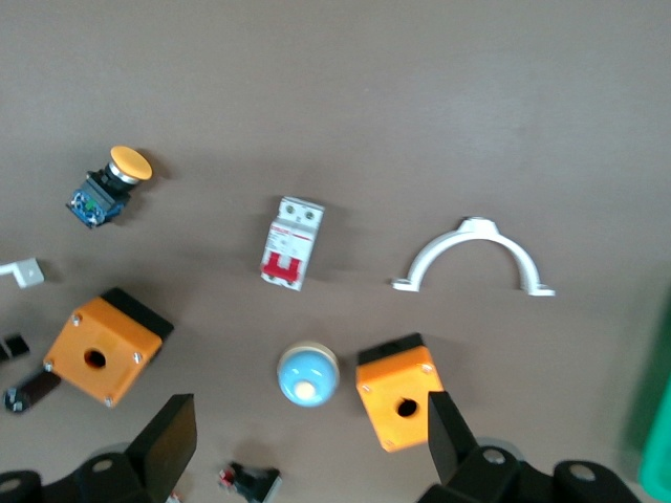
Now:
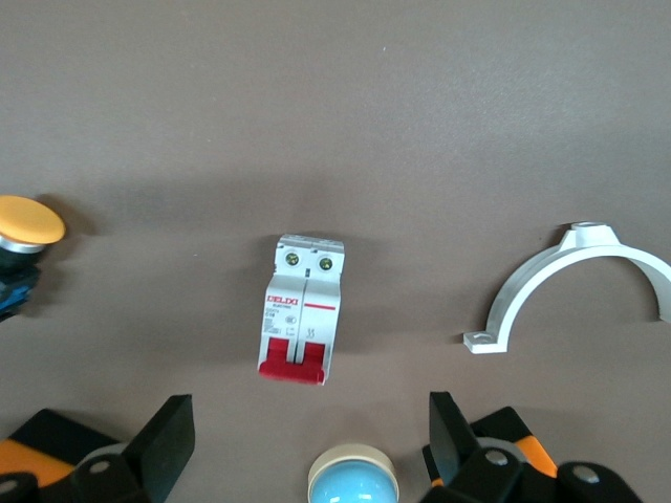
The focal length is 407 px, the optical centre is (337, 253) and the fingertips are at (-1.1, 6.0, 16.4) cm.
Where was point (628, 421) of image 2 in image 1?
[495, 355]
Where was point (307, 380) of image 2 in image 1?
[288, 278]
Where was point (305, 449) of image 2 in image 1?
[281, 339]
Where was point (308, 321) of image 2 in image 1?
[293, 244]
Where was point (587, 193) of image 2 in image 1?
[483, 199]
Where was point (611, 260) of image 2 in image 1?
[491, 243]
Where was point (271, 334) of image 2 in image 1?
[271, 249]
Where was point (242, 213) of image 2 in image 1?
[263, 178]
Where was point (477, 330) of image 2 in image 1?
[402, 277]
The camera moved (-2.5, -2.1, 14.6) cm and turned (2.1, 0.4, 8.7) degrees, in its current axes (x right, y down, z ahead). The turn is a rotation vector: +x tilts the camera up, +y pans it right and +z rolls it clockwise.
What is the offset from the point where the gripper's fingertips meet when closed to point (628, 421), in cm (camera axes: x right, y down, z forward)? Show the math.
Match in image 1: (495, 355)
Lens distortion: small
Without the rotation = (495, 355) rotated by (-2.1, -0.4, -8.7) degrees = (508, 346)
Shift in x = 508 - 628 = -120 px
Pixels from centre = 508 - 337 = 171 px
Depth = (focal length * move right - pixels from centre * move ahead) / shift = (407 * (-2.5) - 171 * 14.6) / (-120) = (-1017.5 - 2496.6) / (-120) = -3514.1 / (-120) = 29.3 cm
Right of the camera ~ 21.2 cm
Down from the camera ~ 12.3 cm
Offset = (right, down, depth) - fingertips = (21.2, 12.3, 29.3) - (-1.1, 6.0, 16.4) = (22.3, 6.3, 12.9) cm
Is that point where the fingertips would close? no
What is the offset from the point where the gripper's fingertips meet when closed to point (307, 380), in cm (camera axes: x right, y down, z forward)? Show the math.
Match in image 1: (288, 278)
Lens distortion: small
Without the rotation = (288, 278) rotated by (-2.1, -0.4, -8.7) degrees = (290, 300)
Shift in y = 300 - 380 = -80 px
Pixels from centre = 300 - 253 = 47 px
Depth = (focal length * move down - pixels from centre * move ahead) / shift = (407 * (-2.1) - 47 * 14.6) / (-80) = (-854.7 - 686.2) / (-80) = -1540.9 / (-80) = 19.3 cm
Right of the camera = (x - centre x) * depth / focal length = (307 - 337) * 19.3 / 407 = -1.4 cm
Down from the camera = (y - centre y) * depth / focal length = (380 - 253) * 19.3 / 407 = 6.0 cm
Offset = (right, down, depth) - fingertips = (-1.4, 6.0, 19.3) - (-1.1, 6.0, 16.4) = (-0.3, 0.0, 2.9) cm
Is that point where the fingertips would close? no
